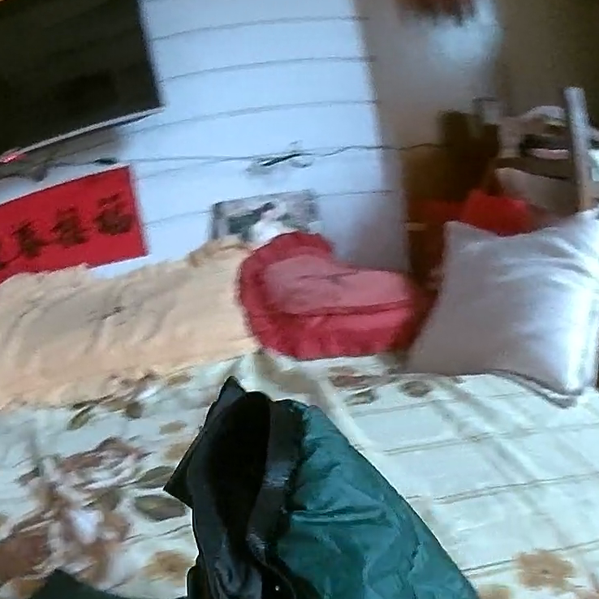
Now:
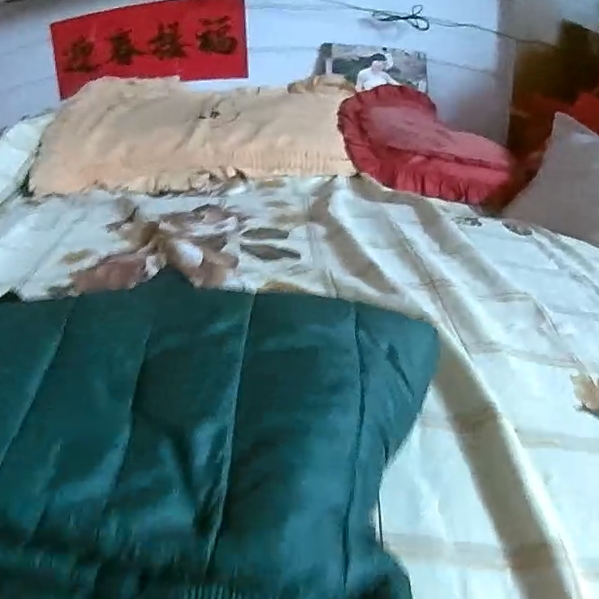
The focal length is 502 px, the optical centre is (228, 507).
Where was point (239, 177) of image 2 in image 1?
[148, 377]
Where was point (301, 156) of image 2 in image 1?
[203, 343]
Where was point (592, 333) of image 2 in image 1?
[486, 519]
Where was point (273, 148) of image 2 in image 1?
[175, 340]
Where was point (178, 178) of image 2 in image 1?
[92, 386]
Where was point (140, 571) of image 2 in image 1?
out of view
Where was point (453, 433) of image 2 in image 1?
out of view
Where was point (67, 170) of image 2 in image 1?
out of view
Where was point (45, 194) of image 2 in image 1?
out of view
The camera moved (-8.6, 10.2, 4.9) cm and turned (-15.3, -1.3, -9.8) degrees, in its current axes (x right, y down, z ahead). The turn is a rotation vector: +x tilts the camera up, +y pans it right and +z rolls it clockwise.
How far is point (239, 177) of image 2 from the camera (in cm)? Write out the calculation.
In image 1: (148, 377)
Lens distortion: too large to triangulate
Depth by eye ≈ 78.1 cm
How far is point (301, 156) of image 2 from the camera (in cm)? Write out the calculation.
In image 1: (203, 343)
Lens distortion: too large to triangulate
Depth by eye ≈ 75.1 cm
